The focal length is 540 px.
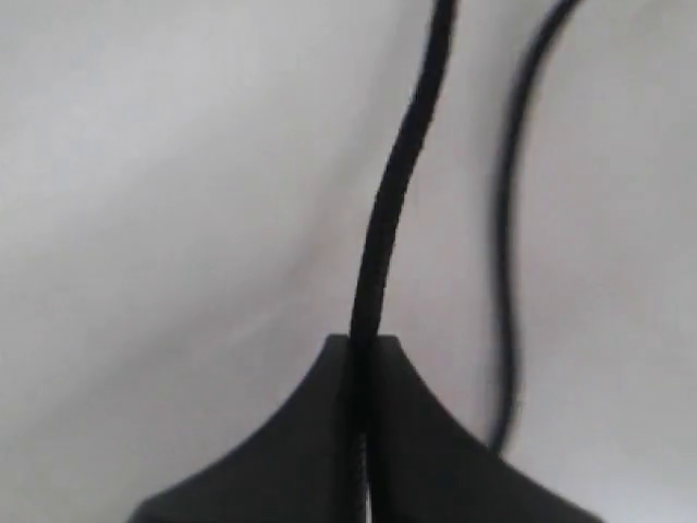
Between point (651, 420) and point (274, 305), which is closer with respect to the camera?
point (274, 305)

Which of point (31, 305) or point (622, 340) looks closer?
point (31, 305)

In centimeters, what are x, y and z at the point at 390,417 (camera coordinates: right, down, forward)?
(0.7, 2.7, 8.3)

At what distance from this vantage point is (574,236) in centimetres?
22.5

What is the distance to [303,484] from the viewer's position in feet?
0.203

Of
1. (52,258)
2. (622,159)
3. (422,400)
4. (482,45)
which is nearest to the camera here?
(422,400)

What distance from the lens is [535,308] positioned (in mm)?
228

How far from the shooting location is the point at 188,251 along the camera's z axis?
0.183 m

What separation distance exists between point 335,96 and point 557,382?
15.8 centimetres

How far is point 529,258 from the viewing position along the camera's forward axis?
221 millimetres

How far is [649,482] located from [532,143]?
0.610 ft

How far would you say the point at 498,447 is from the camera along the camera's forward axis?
235 millimetres

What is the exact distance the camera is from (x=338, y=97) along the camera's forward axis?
184 millimetres

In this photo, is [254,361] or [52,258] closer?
[52,258]

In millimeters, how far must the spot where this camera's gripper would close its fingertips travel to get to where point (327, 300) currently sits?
82

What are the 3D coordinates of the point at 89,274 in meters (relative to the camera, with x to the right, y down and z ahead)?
(-0.084, 0.011, 0.176)

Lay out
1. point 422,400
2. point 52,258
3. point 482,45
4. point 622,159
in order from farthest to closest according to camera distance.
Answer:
point 622,159 > point 482,45 > point 52,258 > point 422,400

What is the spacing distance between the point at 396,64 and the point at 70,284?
0.131m

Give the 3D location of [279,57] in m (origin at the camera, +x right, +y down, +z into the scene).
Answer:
(-0.022, -0.059, 0.176)

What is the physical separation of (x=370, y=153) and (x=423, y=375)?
0.093 metres

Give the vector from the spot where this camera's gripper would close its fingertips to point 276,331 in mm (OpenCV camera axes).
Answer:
(-28, 0, 77)

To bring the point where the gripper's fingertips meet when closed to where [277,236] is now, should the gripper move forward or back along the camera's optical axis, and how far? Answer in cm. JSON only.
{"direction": "forward", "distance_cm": 7.0}

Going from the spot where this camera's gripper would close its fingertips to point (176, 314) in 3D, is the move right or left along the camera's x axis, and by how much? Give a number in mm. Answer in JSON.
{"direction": "left", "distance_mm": 61}

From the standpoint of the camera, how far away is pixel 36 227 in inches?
6.64

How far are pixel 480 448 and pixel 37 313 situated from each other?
0.506 feet

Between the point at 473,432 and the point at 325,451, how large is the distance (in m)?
0.177

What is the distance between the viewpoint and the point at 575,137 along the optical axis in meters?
0.214
